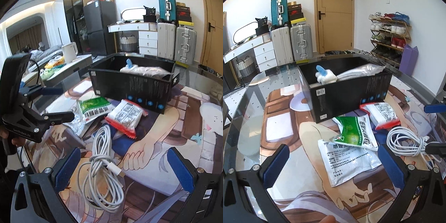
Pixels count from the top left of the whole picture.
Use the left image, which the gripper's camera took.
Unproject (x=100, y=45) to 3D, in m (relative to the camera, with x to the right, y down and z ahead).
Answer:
(-0.301, -1.500, 2.037)

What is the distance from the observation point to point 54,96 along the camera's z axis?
12.61 inches

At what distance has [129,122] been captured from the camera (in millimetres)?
163

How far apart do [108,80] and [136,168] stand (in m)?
0.170

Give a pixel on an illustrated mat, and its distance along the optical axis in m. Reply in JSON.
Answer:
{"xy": [184, 120], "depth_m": 0.171}

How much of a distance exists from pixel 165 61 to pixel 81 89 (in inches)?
9.75

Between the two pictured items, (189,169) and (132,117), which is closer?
(189,169)

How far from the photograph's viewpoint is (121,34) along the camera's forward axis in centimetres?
191.0

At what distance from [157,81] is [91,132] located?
144 millimetres

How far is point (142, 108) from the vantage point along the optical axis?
0.690 ft

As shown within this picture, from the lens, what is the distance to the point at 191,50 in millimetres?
1076

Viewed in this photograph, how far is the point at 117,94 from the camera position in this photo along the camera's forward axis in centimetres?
22.5

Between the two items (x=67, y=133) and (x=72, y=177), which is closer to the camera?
(x=72, y=177)

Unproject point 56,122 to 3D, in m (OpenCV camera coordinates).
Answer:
(-0.082, 0.014, 0.140)

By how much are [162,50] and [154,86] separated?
1.804 metres

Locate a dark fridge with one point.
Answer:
(96,27)

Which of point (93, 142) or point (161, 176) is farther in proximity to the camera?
point (93, 142)

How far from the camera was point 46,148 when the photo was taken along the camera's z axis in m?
0.176

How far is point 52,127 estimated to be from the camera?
8.50 inches
